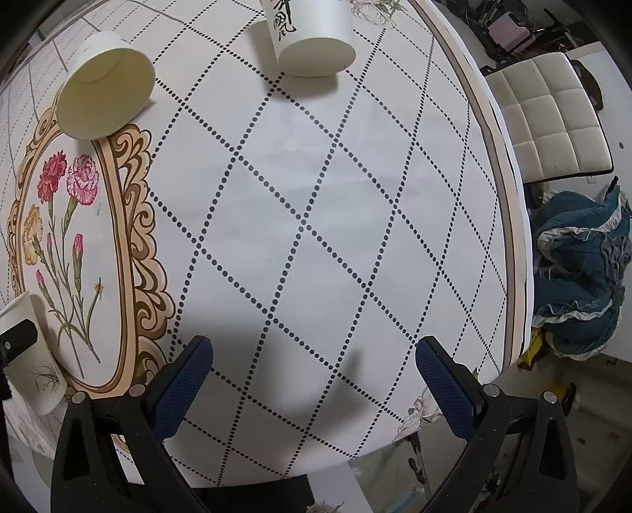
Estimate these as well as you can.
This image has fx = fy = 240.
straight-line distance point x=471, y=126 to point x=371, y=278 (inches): 7.7
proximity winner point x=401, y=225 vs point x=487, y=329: point x=401, y=225
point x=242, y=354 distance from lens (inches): 5.9
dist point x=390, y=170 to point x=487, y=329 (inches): 7.3
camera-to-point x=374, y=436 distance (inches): 7.1
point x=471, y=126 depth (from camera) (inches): 7.0
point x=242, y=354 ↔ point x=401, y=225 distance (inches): 5.6
